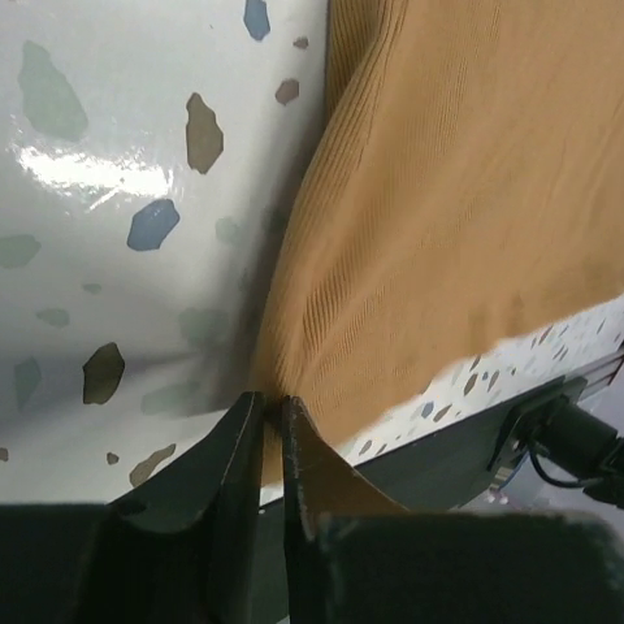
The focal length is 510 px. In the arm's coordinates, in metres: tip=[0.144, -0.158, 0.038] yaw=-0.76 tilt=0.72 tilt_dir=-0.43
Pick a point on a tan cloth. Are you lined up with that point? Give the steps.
Tan cloth: pixel (494, 150)
Spot straight below the gripper: (214, 347)
Gap right in the picture ≈ 0.137 m
Gap up in the picture ≈ 0.040 m
Picture right, in the arm's axes = (cos(yaw), sin(yaw)) = (cos(-0.76), sin(-0.76)) = (0.725, -0.689)
Picture up, in the arm's axes = (-sin(yaw), cos(yaw)) = (0.689, 0.725)
Move = gap right × picture right + gap up × picture up = 0.137 × (0.725, -0.689) + 0.040 × (0.689, 0.725) = (0.127, -0.065) m
New position = tip + move = (0.144, -0.158) + (0.127, -0.065) = (0.271, -0.223) m
Distance to move = √(0.127² + (-0.065)²) = 0.143 m
Lined up (within 0.02 m)? 0.143 ≥ 0.02, so no
